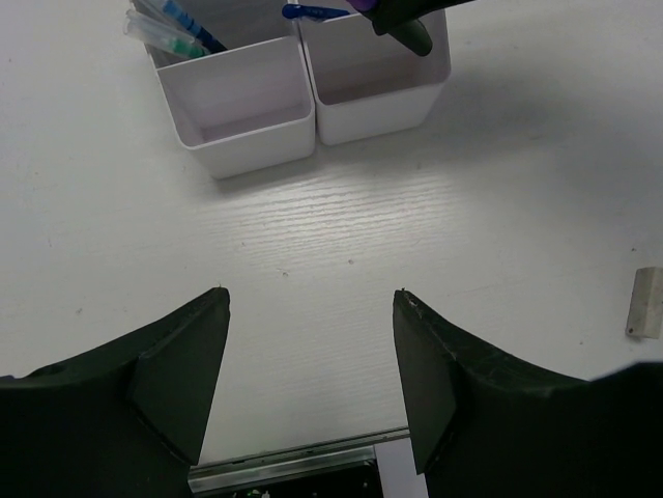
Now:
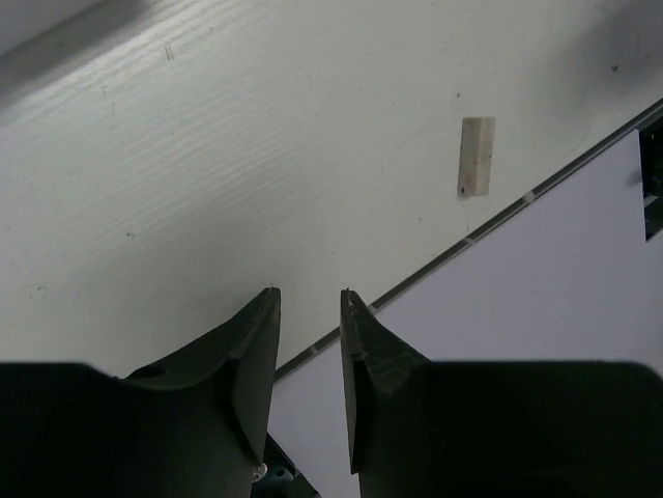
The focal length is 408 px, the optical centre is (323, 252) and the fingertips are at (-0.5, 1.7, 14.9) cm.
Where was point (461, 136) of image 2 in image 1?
[634, 285]
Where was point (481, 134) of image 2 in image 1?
[653, 280]
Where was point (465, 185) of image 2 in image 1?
[634, 325]
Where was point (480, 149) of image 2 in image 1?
[651, 294]
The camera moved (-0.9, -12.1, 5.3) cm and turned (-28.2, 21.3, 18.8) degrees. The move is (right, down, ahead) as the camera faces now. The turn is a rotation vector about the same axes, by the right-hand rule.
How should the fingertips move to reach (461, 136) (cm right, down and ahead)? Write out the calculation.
In image 1: (634, 285)
Lens distortion: small
Without the rotation = (634, 285) rotated by (28.2, -21.3, -18.8) degrees = (427, 12)
Disparity in y = 12 - 136 = -124 px
Pixels from centre = 12 - 252 = -240 px
Depth = (focal length * move down - pixels from centre * move ahead) / disparity = (408 * (-12.1) - (-240) * 5.3) / (-124) = (-4936.8 - (-1272)) / (-124) = -3664.8 / (-124) = 29.6 cm
Right of the camera = (x - centre x) * depth / focal length = (461 - 323) * 29.6 / 408 = 10.0 cm
Down from the camera = (y - centre y) * depth / focal length = (136 - 252) * 29.6 / 408 = -8.4 cm
Offset = (right, down, depth) - fingertips = (10.0, -8.4, 29.6) - (-0.5, 1.7, 14.9) = (10.5, -10.1, 14.7) cm
Between the fingers? no
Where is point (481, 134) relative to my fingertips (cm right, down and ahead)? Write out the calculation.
In image 1: (653, 280)
Lens distortion: small
Without the rotation = (653, 280) rotated by (28.2, -21.3, -18.8) degrees = (441, 2)
Disparity in y = 2 - 134 = -132 px
Pixels from centre = 2 - 252 = -250 px
Depth = (focal length * move down - pixels from centre * move ahead) / disparity = (408 * (-12.1) - (-250) * 5.3) / (-132) = (-4936.8 - (-1325)) / (-132) = -3611.8 / (-132) = 27.4 cm
Right of the camera = (x - centre x) * depth / focal length = (481 - 323) * 27.4 / 408 = 10.6 cm
Down from the camera = (y - centre y) * depth / focal length = (134 - 252) * 27.4 / 408 = -7.9 cm
Offset = (right, down, depth) - fingertips = (10.6, -7.9, 27.4) - (-0.5, 1.7, 14.9) = (11.1, -9.6, 12.5) cm
Between the fingers? no
